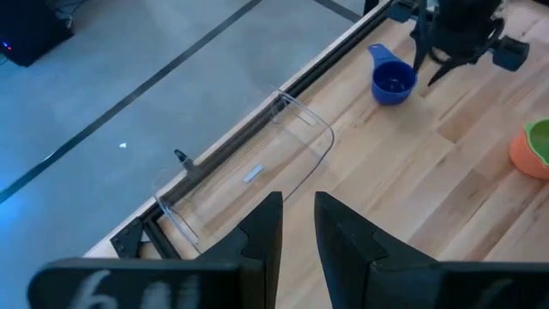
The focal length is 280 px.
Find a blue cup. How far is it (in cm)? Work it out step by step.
Position in the image: (395, 76)
Opposite edges: (391, 53), (396, 104)
Size in pixels = sqrt((396 - 391)^2 + (104 - 53)^2) = 51 px
True size ≈ 9.6 cm
Distance = focal length * true size / size in pixels = 280 * 9.6 / 51 = 52.7 cm
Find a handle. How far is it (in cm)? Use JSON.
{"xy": [382, 55], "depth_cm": 52.1}
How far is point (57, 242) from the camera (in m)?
1.48
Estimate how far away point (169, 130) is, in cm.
167.8
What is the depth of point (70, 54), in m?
2.14
